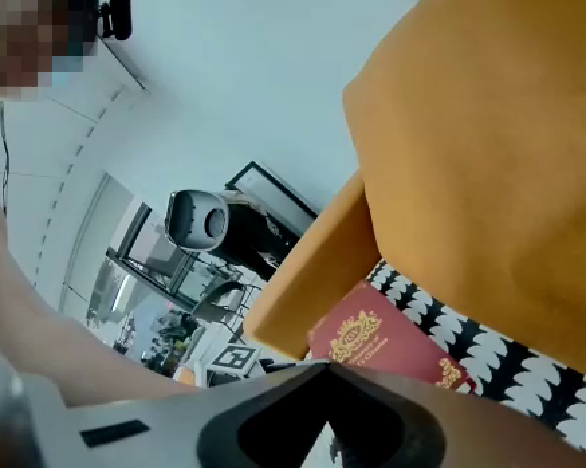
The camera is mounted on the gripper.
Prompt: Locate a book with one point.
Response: 372,339

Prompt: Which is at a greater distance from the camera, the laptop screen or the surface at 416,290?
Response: This image doesn't seem to have a laptop screen in it.

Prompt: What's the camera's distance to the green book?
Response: There isn't a green book in this view.

